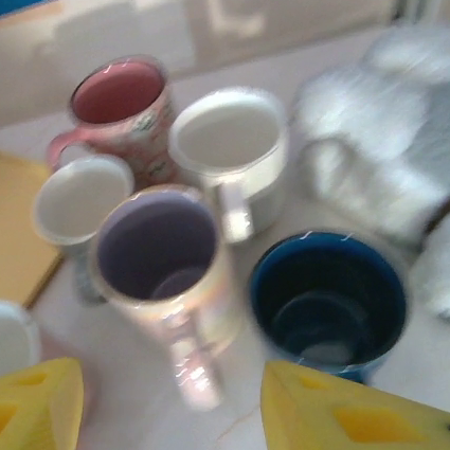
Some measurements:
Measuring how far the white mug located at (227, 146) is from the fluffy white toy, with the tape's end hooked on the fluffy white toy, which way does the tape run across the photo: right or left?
left
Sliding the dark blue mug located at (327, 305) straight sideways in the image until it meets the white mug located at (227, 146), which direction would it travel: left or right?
left
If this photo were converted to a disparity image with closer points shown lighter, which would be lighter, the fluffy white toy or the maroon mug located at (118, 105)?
the fluffy white toy
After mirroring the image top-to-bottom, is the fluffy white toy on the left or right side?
right
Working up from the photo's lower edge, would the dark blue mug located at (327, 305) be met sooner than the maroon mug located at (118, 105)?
yes
